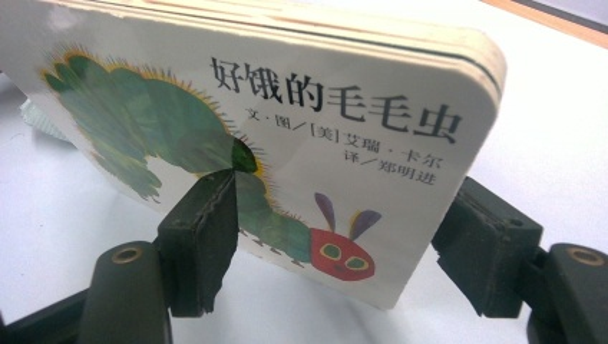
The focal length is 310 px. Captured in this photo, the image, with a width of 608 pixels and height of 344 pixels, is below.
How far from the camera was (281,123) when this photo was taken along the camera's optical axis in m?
0.066

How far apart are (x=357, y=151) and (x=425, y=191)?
16 mm

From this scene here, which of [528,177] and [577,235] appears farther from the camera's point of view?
[528,177]

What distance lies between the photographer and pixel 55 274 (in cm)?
17.0

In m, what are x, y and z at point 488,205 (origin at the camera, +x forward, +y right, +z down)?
(0.074, 0.044, 0.008)

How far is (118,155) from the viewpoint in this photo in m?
0.154

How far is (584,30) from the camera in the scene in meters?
0.268

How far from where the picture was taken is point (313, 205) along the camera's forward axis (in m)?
0.085

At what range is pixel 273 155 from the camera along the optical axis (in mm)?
76

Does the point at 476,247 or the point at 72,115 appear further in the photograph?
the point at 72,115

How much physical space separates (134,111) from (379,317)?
0.130 m

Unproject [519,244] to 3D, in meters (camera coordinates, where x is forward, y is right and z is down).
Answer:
(0.066, 0.046, 0.016)

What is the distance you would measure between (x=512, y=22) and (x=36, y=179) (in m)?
0.416

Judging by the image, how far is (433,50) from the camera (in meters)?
0.044

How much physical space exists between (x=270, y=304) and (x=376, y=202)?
0.334ft

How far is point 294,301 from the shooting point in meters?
0.150

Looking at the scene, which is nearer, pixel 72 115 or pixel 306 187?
pixel 306 187

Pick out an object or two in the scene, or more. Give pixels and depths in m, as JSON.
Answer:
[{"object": "book", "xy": [287, 122], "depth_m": 0.065}]
